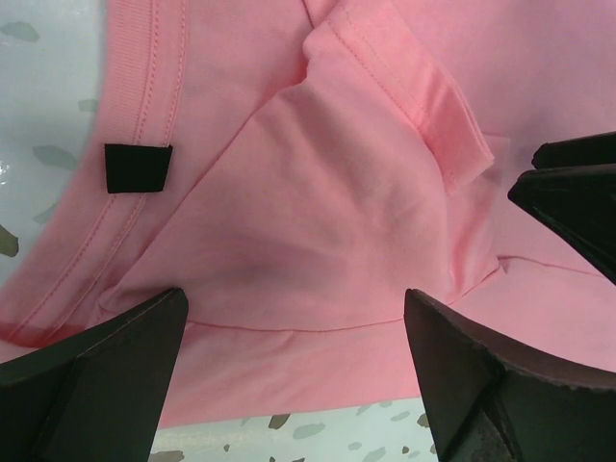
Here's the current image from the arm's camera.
On which side of the gripper does the pink cloth at [339, 180] appear in the picture, right or left? right
Based on the image, should the gripper go left or right to approach the small black tag? left
